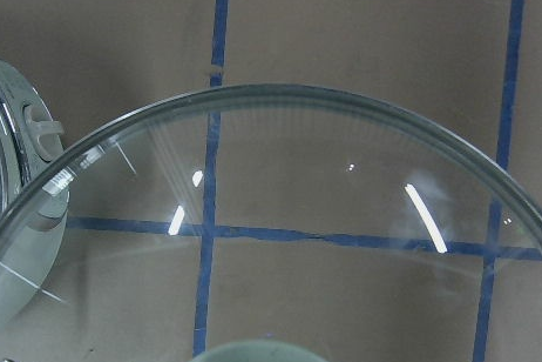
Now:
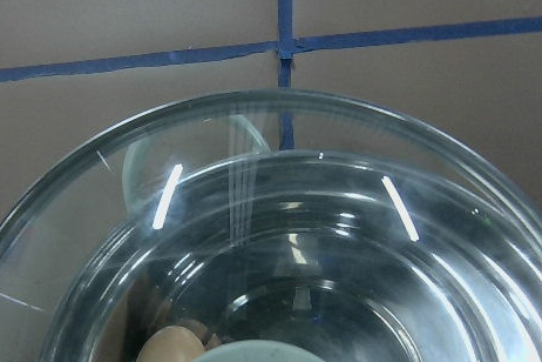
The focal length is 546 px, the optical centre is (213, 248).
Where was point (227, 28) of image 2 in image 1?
out of view
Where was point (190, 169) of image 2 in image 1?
out of view
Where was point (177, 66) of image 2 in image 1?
out of view
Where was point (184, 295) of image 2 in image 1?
out of view
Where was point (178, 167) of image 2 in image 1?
out of view
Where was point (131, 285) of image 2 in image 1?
out of view
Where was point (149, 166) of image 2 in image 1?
out of view
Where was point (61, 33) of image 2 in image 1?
out of view
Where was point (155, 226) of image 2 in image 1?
out of view
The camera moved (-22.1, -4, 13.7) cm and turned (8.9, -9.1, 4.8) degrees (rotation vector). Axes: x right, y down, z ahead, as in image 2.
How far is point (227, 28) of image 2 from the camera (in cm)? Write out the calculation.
Same point in image 1: out of view, so can't triangulate
Depth ≈ 37.6 cm
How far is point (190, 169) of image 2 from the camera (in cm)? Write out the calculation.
Same point in image 1: out of view, so can't triangulate
Depth ≈ 23.4 cm
